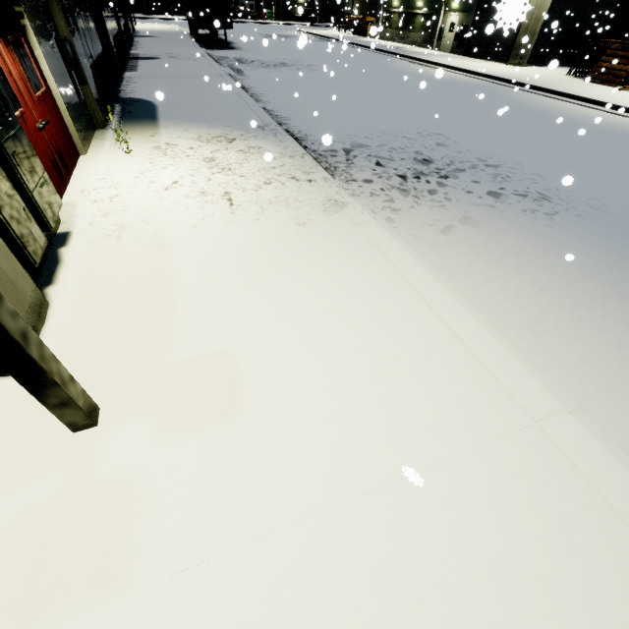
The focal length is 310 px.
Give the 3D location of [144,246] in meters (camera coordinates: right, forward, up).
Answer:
(-2.37, 4.39, 0.95)

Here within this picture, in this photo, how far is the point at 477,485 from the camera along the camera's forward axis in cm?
235

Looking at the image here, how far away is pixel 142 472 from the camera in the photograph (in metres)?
2.32

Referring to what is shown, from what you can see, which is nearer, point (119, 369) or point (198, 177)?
point (119, 369)

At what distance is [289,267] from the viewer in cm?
417

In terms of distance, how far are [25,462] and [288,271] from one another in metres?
3.03

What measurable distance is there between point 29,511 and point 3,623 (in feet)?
1.88

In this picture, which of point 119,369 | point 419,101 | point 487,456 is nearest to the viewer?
point 487,456

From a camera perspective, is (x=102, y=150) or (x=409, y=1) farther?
(x=409, y=1)

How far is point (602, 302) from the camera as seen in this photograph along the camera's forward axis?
4391 millimetres

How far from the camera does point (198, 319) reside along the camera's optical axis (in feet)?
11.3

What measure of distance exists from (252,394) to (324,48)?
35.4m

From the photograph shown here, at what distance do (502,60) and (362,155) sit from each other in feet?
85.8

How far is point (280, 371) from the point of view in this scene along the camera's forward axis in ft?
9.87

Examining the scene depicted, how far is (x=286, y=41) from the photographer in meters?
31.5

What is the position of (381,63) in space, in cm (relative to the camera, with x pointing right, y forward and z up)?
(481, 2248, 1795)

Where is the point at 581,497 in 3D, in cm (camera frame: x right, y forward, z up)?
(198, 233, -136)

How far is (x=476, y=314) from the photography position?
13.0 ft

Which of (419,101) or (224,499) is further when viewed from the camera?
(419,101)

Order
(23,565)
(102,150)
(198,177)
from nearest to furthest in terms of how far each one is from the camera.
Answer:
(23,565) < (198,177) < (102,150)

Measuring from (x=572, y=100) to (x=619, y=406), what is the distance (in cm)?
1854

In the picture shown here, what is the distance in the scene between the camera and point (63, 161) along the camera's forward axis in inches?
225

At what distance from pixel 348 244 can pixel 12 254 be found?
3.81 meters
